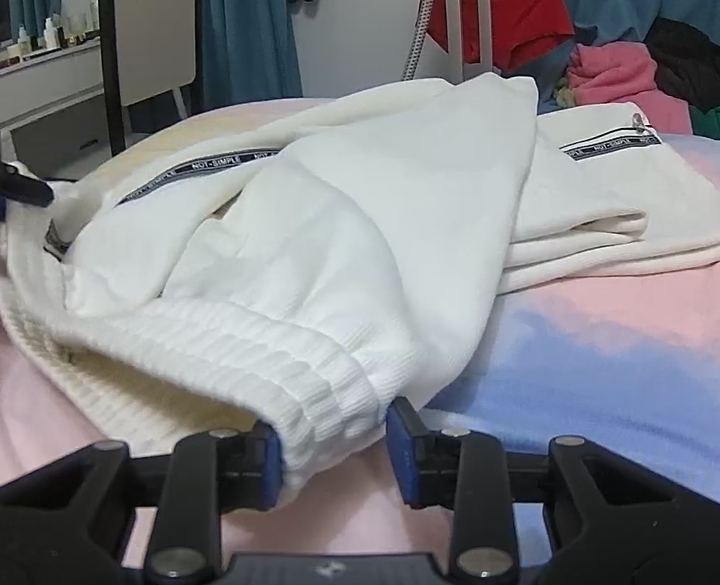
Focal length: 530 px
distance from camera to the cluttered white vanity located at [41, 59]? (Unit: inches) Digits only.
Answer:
45.0
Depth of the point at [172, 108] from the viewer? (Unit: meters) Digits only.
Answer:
1.923
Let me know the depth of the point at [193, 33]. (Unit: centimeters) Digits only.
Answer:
139.8
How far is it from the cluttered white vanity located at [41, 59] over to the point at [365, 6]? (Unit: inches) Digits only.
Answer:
42.2
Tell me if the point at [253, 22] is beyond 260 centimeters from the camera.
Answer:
no
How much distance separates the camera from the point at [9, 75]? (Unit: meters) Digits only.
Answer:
1.061
